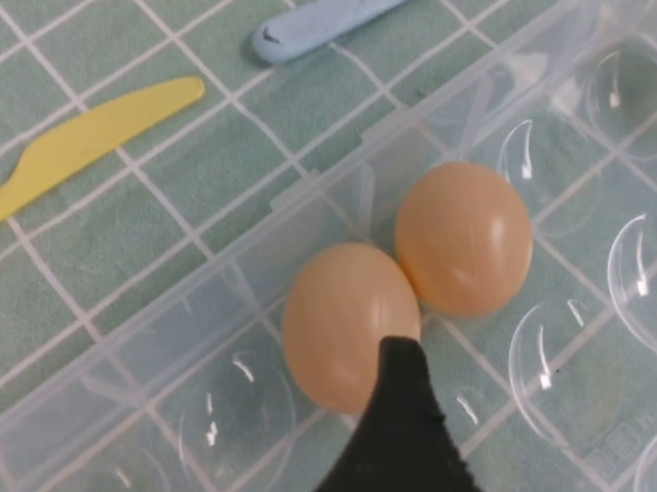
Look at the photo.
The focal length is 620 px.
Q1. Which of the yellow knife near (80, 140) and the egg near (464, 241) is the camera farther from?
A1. The yellow knife

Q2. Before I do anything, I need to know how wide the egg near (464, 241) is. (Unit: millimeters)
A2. 43 millimeters

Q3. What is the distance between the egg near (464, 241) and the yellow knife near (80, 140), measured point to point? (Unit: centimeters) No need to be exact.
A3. 16 centimeters

